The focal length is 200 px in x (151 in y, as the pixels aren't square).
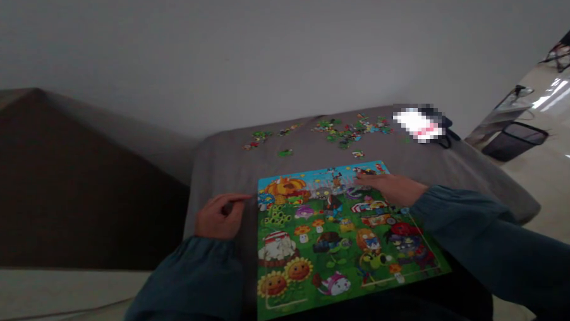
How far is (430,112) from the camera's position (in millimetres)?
490

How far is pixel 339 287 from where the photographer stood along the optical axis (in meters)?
0.31

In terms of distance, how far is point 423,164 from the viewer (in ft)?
1.43

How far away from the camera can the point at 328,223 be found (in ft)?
1.27

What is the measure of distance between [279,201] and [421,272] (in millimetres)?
295

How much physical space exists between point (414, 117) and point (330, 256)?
0.52 meters

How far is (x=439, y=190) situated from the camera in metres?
0.27

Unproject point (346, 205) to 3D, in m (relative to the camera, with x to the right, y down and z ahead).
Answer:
(0.126, 0.124, 0.405)

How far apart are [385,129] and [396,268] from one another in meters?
0.44

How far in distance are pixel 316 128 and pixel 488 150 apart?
1.43 m

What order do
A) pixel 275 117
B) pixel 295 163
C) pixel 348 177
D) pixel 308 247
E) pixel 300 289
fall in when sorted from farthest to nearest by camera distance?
pixel 275 117 → pixel 295 163 → pixel 348 177 → pixel 308 247 → pixel 300 289

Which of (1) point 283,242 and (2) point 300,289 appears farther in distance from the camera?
(1) point 283,242

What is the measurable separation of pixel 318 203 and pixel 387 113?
425 mm

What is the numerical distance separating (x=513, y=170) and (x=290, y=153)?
4.847 ft

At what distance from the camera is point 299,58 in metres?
0.73

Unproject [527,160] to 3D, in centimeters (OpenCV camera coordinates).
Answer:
(145.4, 0.8, 91.2)

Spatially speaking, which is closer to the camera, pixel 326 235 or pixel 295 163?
pixel 326 235

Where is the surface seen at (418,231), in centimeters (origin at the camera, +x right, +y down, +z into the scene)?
(24.0, 17.4, 33.3)

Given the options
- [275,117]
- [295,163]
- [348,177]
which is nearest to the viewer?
[348,177]

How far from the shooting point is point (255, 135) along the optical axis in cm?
60.9

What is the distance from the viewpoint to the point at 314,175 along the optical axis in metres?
0.48

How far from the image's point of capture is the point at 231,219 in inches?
15.17

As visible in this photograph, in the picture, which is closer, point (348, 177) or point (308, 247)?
point (308, 247)
